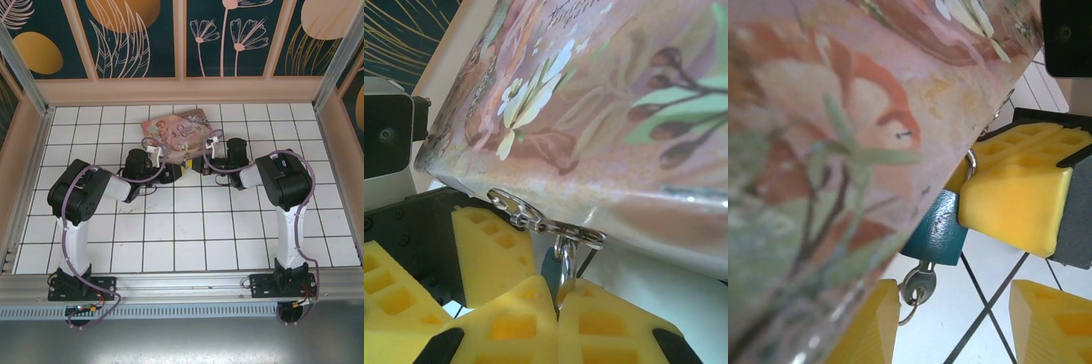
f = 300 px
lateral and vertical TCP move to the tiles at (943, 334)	0.004 metres left, 0.058 metres down
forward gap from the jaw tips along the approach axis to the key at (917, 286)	0.008 metres
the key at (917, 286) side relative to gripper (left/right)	Left
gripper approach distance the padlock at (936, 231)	0.012 metres
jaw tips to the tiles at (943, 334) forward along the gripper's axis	0.029 metres
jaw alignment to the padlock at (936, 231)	0.006 metres left, 0.015 metres up
